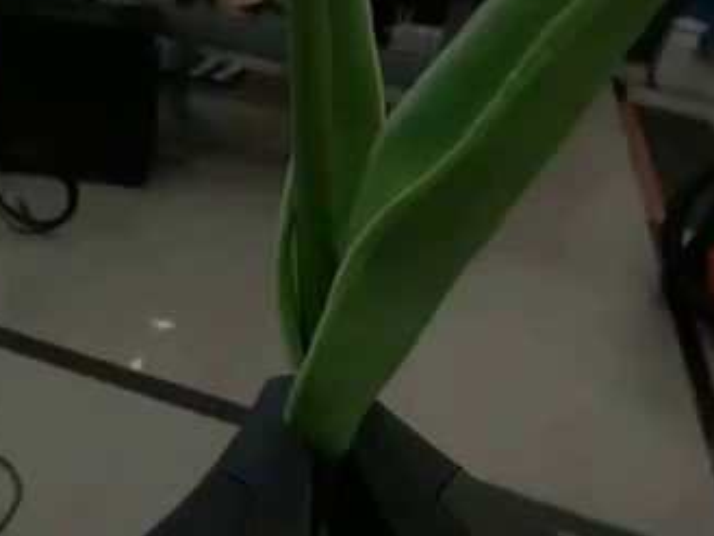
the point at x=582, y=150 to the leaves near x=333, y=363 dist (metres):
3.61
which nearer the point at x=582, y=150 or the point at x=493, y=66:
point at x=493, y=66
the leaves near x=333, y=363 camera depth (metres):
0.09
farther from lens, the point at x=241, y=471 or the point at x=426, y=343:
point at x=426, y=343
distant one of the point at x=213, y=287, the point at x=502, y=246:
point at x=502, y=246
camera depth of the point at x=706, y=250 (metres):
2.45
